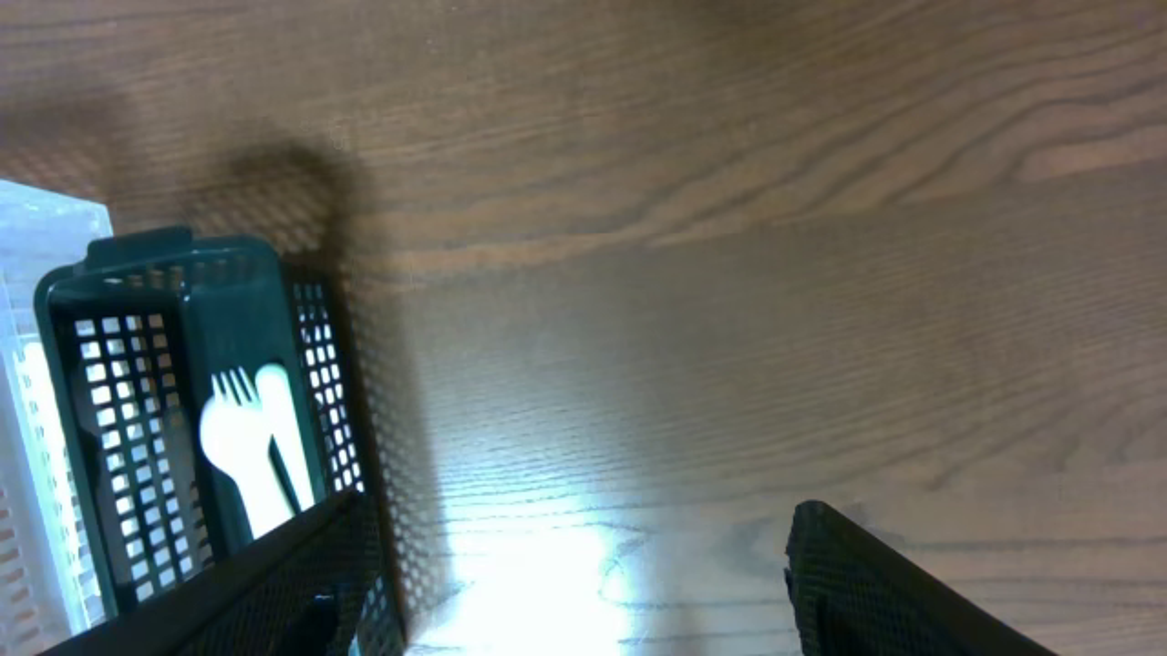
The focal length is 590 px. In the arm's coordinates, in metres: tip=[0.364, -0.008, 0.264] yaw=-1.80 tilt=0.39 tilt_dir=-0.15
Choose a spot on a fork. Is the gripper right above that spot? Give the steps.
Fork: at (232, 425)
Where the gripper would land: (596, 365)
Error right in the picture ~ -0.228 m
Error up in the picture ~ -0.038 m
Picture right, in the arm's axes = (cos(yaw), sin(yaw)) = (cos(-1.80), sin(-1.80)) = (-0.227, -0.974)
Picture up, in the arm's axes = (-sin(yaw), cos(yaw)) = (0.974, -0.227)
Move = error right * picture right + error up * picture up = -0.228 * (-0.227, -0.974) + (-0.038) * (0.974, -0.227) = (0.015, 0.231) m
New position = tip + move = (0.364, -0.008) + (0.015, 0.231) = (0.379, 0.223) m
Length of the move = sqrt(0.015**2 + 0.231**2) = 0.231 m
Lined up (within 0.02 m)? 0.231 >= 0.02, so no
